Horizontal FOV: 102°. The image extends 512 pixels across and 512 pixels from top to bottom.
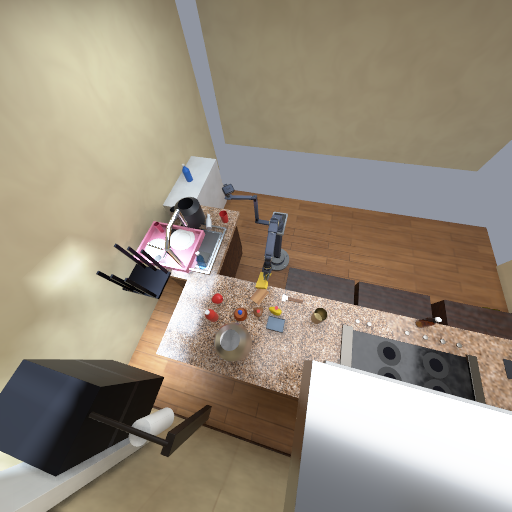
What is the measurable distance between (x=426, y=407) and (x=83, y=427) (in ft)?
4.619

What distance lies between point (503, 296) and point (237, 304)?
336.1cm

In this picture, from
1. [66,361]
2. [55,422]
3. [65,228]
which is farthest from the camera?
[65,228]

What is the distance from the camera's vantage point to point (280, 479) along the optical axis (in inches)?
61.27

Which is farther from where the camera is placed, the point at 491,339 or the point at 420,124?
the point at 420,124

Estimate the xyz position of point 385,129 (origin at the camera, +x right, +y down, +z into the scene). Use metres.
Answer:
(2.095, -2.046, 3.315)

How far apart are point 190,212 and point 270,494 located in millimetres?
2235

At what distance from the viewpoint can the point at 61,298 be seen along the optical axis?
158.7 cm

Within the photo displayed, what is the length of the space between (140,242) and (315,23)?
336.4 cm

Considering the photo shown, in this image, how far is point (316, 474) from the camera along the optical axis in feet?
1.681

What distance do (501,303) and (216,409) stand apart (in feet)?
11.970

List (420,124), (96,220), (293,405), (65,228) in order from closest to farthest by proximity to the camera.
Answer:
(65,228), (96,220), (293,405), (420,124)

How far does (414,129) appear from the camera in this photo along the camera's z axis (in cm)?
321.4

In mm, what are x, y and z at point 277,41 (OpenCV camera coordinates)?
(286, -2852, 2726)

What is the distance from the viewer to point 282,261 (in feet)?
9.422

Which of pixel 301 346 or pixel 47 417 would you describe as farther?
pixel 301 346

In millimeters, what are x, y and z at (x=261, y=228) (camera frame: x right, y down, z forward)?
(88, -438, 3268)

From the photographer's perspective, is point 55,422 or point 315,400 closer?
point 315,400

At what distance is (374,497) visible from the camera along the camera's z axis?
48.8cm

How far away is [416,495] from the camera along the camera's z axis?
48.6 cm

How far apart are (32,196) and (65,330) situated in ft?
3.469

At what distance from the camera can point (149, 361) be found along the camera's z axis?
2.487m

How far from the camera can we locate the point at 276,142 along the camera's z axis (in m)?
3.982
